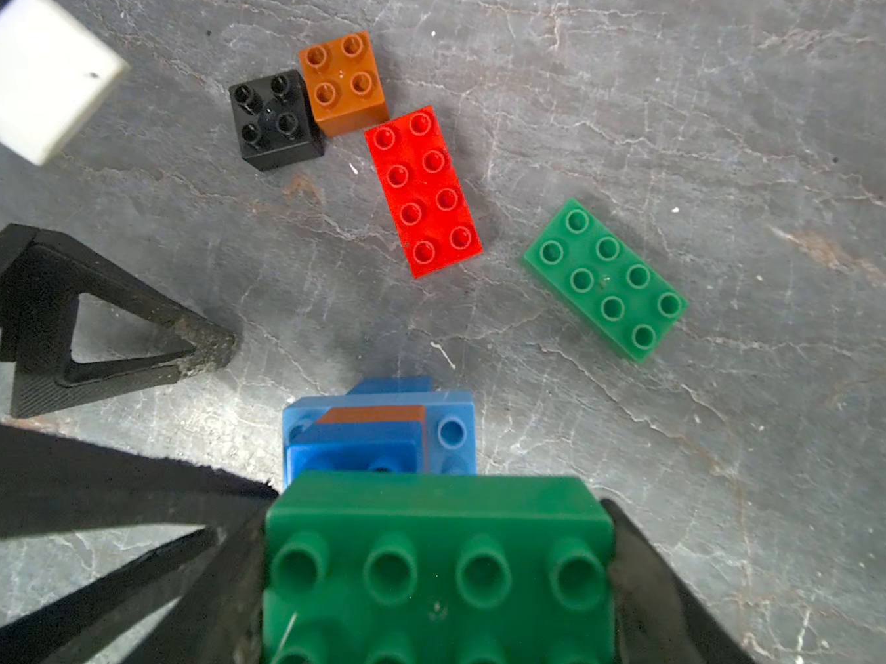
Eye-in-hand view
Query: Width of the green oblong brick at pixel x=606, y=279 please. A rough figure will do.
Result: around 0.03 m
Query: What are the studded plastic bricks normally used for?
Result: Building things in play
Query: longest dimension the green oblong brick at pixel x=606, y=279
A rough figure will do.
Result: around 0.06 m
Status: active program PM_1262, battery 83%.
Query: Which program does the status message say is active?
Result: PM_1262
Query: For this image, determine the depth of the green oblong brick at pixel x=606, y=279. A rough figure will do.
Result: around 0.18 m
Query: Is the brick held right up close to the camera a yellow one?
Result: It isn't yellow; the brick closest to the camera is green.
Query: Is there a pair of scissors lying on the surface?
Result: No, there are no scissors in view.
